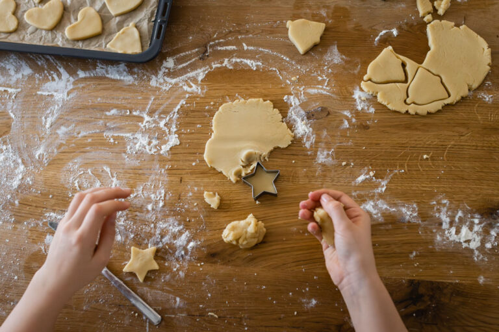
### From this vantage point, how far off is the raw cookie dough at pixel column 440, row 63?
26.3 in

### Estimate how far from the lens the bell-shaped dough cutout at pixel column 386, row 69 is.
26.4 in

### Is it the ball of dough at pixel column 244, row 232 or the heart-shaped dough cutout at pixel column 85, row 25 that's closer to the camera?
the ball of dough

